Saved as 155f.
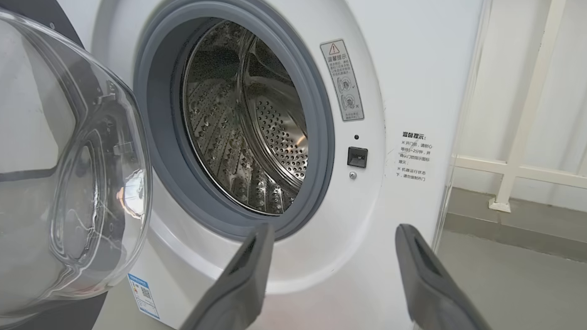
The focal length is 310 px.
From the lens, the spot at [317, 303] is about 42.5 cm away.
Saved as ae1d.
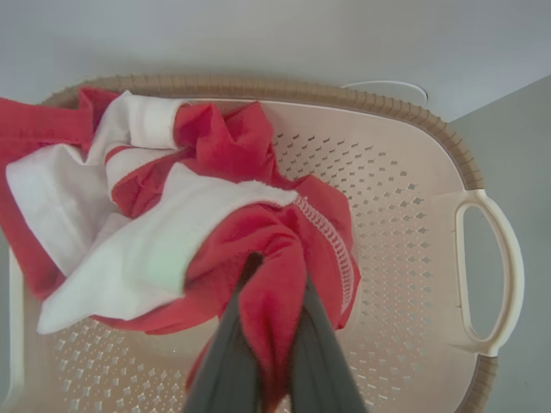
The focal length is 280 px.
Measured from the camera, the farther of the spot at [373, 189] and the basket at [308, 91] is the spot at [373, 189].
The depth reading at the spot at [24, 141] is 12.3 cm.
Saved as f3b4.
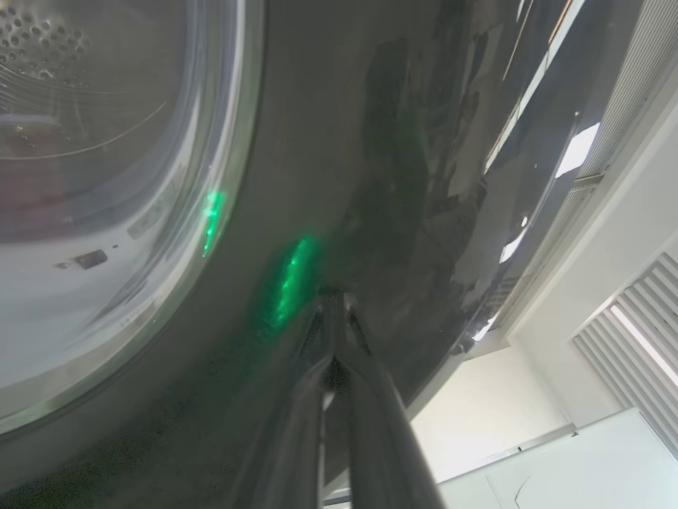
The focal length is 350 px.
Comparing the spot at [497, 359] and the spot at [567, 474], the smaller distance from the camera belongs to the spot at [567, 474].
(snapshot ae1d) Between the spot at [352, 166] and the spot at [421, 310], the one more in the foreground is the spot at [421, 310].
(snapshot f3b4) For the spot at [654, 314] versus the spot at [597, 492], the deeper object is the spot at [654, 314].
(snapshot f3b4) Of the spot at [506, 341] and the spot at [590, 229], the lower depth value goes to the spot at [590, 229].
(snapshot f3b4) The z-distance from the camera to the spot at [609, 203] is 219.3 cm.
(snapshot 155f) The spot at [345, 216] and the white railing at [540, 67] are 98.4 cm apart.
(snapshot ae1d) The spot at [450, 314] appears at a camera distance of 18.6 cm.
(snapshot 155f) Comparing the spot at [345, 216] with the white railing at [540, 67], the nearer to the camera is the spot at [345, 216].
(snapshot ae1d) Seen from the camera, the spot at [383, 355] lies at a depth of 21.6 cm.
